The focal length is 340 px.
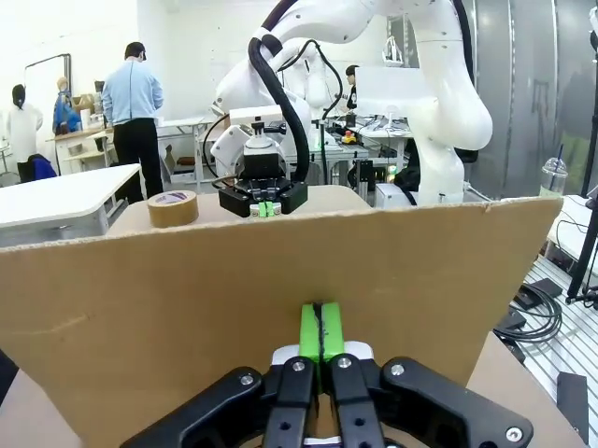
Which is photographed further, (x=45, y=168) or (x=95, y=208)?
(x=45, y=168)

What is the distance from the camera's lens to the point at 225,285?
144 millimetres

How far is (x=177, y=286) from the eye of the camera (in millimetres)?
142

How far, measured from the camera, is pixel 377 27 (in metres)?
3.754

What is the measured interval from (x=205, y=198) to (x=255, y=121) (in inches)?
16.92

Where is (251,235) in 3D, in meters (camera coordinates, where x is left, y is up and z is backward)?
(0.018, -0.003, -0.134)

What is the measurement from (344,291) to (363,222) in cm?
3.6

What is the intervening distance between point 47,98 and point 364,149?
4.593m

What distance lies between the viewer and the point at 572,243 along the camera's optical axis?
708mm

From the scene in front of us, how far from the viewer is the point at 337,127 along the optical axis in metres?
2.621

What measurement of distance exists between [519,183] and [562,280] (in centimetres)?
281.8

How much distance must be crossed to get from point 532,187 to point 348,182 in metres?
1.936

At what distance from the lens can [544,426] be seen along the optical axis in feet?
0.722

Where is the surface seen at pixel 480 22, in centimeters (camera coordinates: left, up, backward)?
(-201.2, 223.0, -280.7)

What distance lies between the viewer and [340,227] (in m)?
0.137

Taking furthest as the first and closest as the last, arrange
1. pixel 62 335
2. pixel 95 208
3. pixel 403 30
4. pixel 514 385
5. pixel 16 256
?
pixel 403 30 > pixel 95 208 > pixel 514 385 > pixel 62 335 > pixel 16 256

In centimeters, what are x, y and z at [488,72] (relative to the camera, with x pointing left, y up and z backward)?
(-205.8, 166.3, -294.3)

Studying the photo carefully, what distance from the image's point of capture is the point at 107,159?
3386 mm

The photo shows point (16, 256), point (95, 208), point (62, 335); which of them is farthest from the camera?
point (95, 208)

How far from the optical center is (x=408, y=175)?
214.6cm

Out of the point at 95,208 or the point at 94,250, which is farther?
the point at 95,208

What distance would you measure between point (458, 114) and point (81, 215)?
1014mm

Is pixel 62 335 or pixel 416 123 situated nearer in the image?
pixel 62 335
